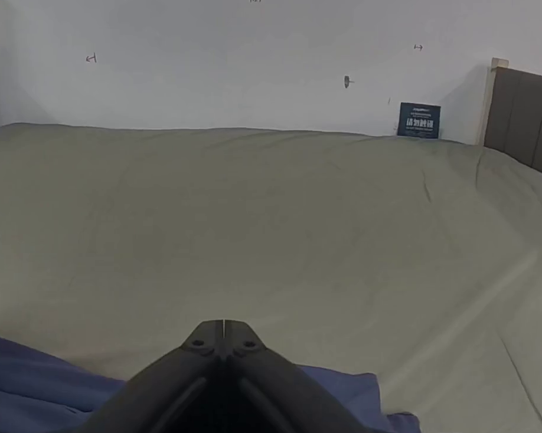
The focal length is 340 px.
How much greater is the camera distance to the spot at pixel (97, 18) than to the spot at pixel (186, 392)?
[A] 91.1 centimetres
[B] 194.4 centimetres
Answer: A
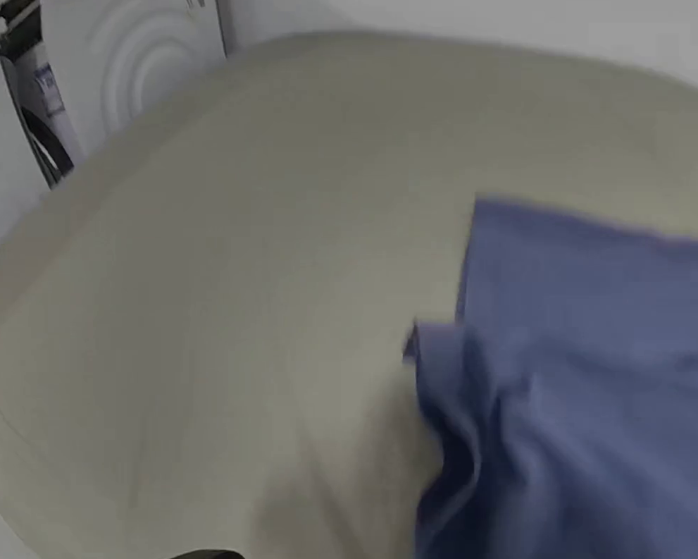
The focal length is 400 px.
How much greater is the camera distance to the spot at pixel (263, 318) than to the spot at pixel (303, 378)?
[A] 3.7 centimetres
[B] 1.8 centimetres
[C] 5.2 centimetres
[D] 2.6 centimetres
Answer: A
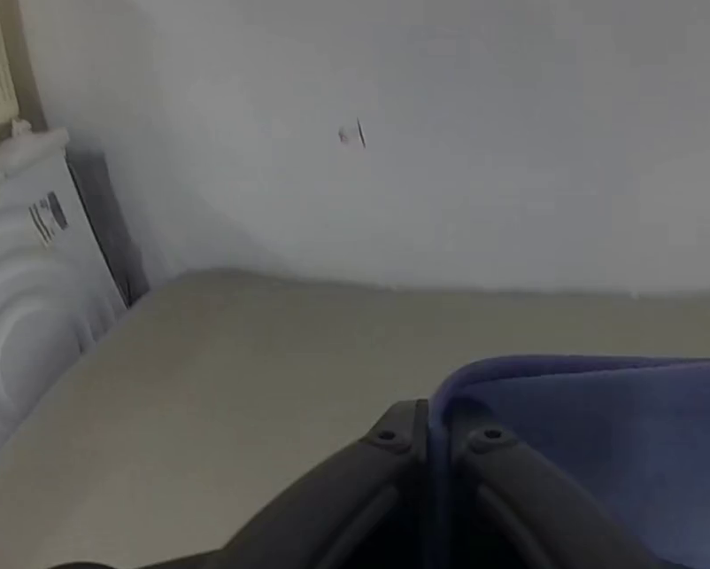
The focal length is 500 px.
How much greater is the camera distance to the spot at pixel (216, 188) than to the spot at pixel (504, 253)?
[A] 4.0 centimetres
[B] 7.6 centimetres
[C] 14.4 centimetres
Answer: C
